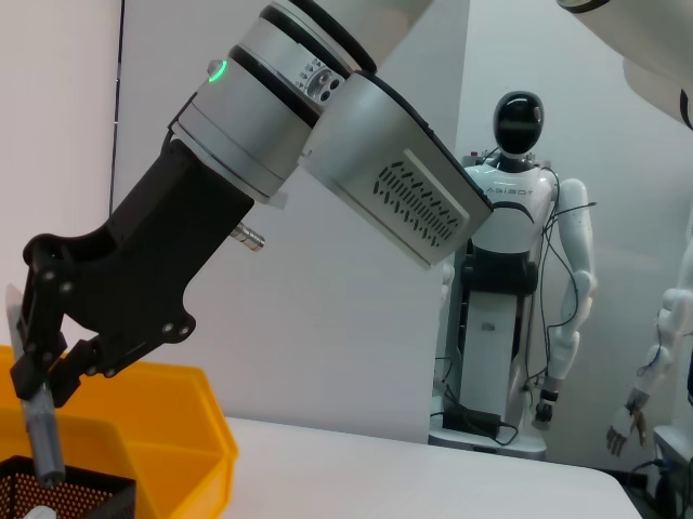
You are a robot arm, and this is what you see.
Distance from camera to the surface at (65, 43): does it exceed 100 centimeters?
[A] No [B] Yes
[A] No
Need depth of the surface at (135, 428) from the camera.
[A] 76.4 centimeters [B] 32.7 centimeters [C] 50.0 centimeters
[C] 50.0 centimeters
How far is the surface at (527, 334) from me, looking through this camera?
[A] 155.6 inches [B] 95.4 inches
[B] 95.4 inches
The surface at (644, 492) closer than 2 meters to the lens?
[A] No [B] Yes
[A] No
